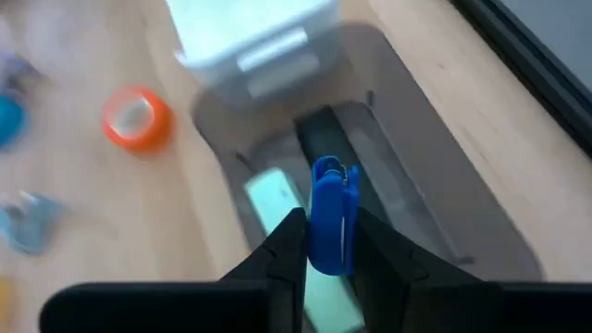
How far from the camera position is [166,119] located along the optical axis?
28.9 cm

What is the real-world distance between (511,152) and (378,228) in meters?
0.206

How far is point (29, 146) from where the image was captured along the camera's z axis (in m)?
0.329

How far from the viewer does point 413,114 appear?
0.194 meters

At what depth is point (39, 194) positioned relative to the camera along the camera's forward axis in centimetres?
30.5

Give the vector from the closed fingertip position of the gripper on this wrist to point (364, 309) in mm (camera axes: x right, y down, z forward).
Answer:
(8, 21, -27)

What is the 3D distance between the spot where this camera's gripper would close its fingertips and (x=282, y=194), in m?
0.089

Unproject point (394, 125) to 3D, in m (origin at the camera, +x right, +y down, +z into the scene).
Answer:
(0.075, -0.033, 0.230)

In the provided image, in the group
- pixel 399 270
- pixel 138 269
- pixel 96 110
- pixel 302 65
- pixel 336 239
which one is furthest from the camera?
pixel 96 110

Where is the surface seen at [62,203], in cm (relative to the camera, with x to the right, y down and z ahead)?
(-23.5, 3.5, 29.6)

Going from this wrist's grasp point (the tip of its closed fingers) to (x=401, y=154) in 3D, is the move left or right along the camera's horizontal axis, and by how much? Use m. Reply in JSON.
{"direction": "right", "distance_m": 0.074}

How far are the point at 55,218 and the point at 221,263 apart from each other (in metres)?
0.184

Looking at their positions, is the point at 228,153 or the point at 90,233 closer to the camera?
the point at 228,153

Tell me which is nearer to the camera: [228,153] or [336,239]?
[336,239]

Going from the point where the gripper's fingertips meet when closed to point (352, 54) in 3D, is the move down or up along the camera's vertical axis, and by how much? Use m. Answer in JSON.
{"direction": "up", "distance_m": 0.102}

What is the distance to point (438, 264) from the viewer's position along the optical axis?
64mm

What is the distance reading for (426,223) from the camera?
22.5 cm

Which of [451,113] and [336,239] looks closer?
[336,239]

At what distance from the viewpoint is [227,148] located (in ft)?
0.775

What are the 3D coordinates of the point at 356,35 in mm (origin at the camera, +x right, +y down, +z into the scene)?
(40, -90, 202)

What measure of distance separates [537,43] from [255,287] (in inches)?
11.98

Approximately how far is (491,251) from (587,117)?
0.120m

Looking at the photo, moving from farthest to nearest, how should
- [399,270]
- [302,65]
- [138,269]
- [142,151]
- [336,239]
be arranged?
[142,151], [138,269], [302,65], [336,239], [399,270]

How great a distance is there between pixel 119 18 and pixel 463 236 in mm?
444

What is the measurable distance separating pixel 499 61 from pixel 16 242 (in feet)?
1.518

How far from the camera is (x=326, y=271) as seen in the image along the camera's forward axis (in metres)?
0.094

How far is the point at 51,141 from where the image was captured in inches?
12.83
